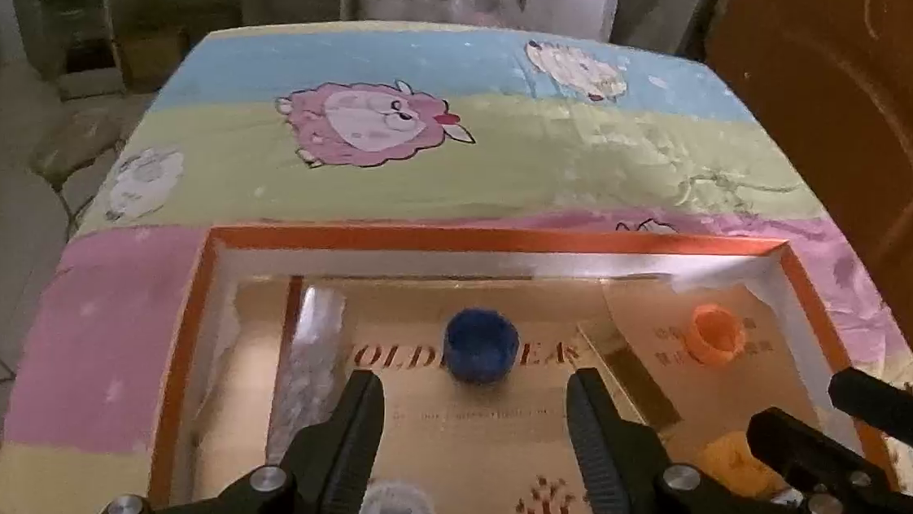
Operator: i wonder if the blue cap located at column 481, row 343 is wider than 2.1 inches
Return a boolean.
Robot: false
